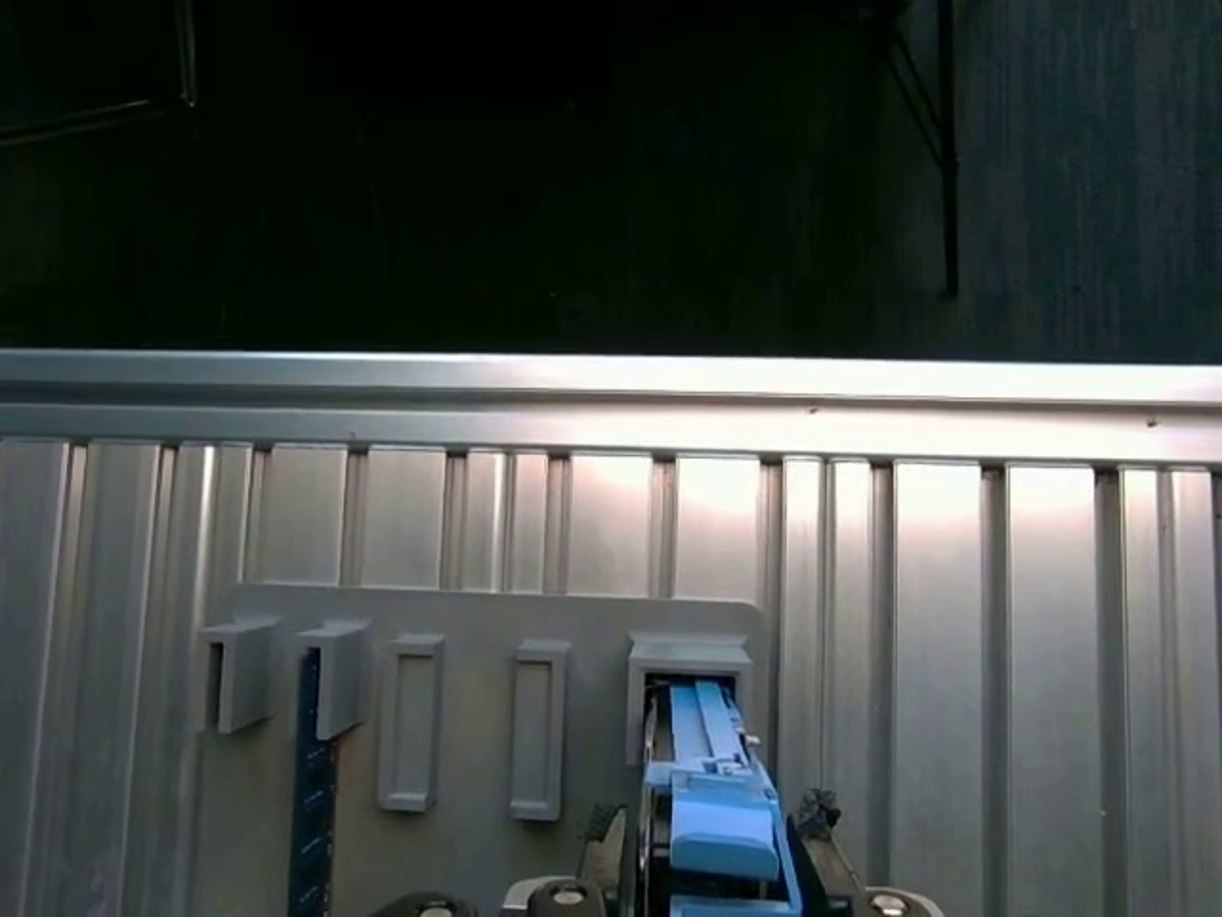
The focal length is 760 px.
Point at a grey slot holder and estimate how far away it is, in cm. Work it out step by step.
Position in the image: (541, 660)
Endpoints: (534, 820), (542, 641)
Size in pixels = √((542 − 534)² + (820 − 641)²) = 179 px
Actual size ≈ 6.1 cm
Depth = focal length × actual size ÷ size in pixels = 760 × 6.1 ÷ 179 = 25.9 cm
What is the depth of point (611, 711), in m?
0.268
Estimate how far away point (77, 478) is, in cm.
29.0
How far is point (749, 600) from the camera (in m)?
0.274
